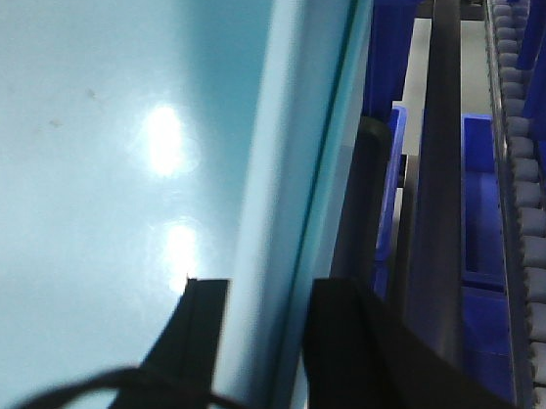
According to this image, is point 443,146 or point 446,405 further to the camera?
point 443,146

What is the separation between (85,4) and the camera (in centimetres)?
17.7

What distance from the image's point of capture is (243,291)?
0.083 m

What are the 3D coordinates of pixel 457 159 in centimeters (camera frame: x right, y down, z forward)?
(16.9, -4.2, 44.5)

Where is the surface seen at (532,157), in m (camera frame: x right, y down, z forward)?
(0.282, -0.052, 0.529)

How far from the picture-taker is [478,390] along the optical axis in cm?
7.1

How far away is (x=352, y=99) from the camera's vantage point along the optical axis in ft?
0.384

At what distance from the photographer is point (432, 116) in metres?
0.482

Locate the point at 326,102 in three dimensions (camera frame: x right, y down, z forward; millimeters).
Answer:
(12, -22, 105)

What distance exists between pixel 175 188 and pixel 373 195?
0.961ft

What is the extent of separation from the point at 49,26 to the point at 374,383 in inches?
6.90

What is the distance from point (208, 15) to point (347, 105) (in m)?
0.082

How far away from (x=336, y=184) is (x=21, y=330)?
156 mm

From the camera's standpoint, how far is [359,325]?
94mm

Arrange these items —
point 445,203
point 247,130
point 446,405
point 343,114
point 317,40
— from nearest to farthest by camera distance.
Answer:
point 446,405 → point 317,40 → point 343,114 → point 247,130 → point 445,203

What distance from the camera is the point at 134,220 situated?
18.3cm

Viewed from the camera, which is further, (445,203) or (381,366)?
(445,203)

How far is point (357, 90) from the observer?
12.1 cm

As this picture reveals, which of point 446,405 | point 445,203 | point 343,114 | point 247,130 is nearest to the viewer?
point 446,405

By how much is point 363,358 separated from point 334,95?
57 mm

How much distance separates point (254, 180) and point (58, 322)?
14.8 centimetres

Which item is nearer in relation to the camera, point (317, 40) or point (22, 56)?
point (317, 40)

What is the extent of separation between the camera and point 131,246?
0.606 feet
